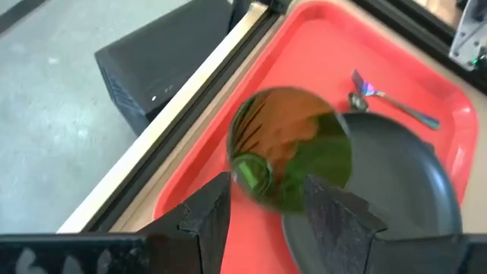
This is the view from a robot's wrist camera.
Q: Distance of the cup at (x=291, y=148) from the gripper fingertips?
A: Around 0.085 meters
Q: You're trying to reach the spoon at (x=362, y=102). Move left or right?
A: Right
